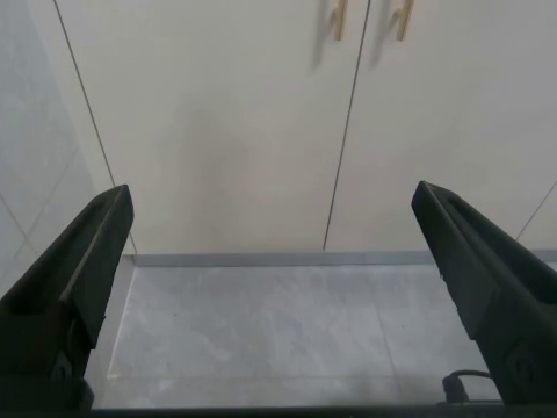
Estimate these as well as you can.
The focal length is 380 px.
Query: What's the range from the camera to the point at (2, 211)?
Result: 396 millimeters.
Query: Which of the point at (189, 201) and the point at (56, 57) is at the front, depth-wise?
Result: It's the point at (56, 57).
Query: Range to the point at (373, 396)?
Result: It's 713 millimeters away.
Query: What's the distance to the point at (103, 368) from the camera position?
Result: The depth is 677 millimeters.
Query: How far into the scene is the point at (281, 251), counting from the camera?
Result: It's roughly 784 millimeters from the lens.
